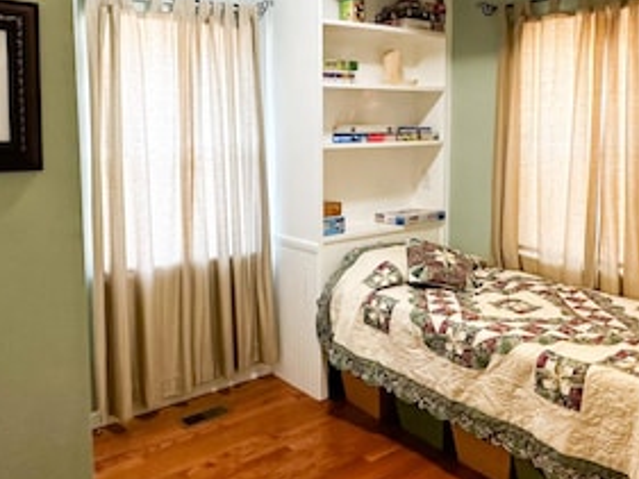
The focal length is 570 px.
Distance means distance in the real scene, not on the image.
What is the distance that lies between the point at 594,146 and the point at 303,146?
1.43 m

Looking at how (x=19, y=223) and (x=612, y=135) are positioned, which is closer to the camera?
(x=19, y=223)

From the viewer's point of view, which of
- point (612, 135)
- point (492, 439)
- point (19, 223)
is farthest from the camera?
point (612, 135)

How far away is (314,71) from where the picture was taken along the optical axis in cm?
283

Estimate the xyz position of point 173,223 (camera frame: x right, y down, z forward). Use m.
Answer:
(-0.74, -0.10, 2.88)

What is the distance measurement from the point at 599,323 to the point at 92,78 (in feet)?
7.83

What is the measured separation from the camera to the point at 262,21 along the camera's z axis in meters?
3.05

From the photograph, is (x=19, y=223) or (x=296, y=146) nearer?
(x=19, y=223)

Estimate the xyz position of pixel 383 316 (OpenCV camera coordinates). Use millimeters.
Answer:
(280, 327, 2647)

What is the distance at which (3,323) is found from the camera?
138 cm

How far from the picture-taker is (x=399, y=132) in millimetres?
3311

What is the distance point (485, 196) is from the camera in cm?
337

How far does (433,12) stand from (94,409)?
2794mm

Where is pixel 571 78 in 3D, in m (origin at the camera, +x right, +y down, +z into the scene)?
(1.26, -0.83, 2.85)

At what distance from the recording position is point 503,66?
3075 mm

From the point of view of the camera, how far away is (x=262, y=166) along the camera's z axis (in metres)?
3.10

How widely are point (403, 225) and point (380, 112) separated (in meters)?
0.70

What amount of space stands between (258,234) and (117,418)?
1.14 m

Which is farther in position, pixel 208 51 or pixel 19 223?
pixel 208 51

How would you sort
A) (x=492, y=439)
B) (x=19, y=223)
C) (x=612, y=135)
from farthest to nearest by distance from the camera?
(x=612, y=135), (x=492, y=439), (x=19, y=223)

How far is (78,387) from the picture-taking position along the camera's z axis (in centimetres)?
153

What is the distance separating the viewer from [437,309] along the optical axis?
8.27ft

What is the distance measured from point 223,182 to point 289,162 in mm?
376
